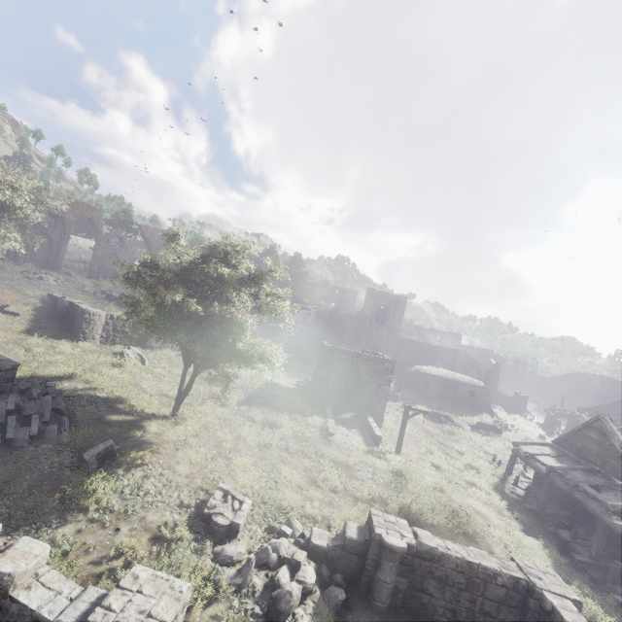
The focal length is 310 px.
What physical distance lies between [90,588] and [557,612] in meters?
11.5

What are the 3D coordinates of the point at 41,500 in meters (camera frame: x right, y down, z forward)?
(-7.96, 5.58, 9.18)

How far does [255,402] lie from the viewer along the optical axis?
68.4ft

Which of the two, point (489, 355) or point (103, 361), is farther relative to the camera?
point (489, 355)

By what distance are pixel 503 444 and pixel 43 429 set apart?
112 feet

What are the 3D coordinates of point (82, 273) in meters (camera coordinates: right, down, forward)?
(-37.97, -6.21, 51.59)

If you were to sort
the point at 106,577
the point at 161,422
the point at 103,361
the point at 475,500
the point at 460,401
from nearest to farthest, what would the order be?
the point at 106,577 < the point at 161,422 < the point at 475,500 < the point at 103,361 < the point at 460,401

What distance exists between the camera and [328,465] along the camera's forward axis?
1574 cm

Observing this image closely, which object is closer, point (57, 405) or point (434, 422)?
point (57, 405)

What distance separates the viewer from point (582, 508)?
59.5 feet

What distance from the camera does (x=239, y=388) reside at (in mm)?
22422

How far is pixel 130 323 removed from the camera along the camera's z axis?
24.2m

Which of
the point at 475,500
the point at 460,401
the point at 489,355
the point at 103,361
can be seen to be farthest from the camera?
the point at 489,355

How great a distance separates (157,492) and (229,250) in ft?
33.9

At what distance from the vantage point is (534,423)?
4081 centimetres

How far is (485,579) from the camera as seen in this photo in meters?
9.36

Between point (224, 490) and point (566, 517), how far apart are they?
20.2m

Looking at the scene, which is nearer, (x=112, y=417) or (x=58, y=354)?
(x=112, y=417)

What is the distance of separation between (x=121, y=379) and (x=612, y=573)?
25.7 metres

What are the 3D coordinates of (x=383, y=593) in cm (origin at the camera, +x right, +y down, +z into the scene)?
(214, 833, 917)

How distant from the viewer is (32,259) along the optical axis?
3762 centimetres

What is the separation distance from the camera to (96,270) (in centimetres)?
4350

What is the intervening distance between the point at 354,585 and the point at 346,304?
56.8 metres
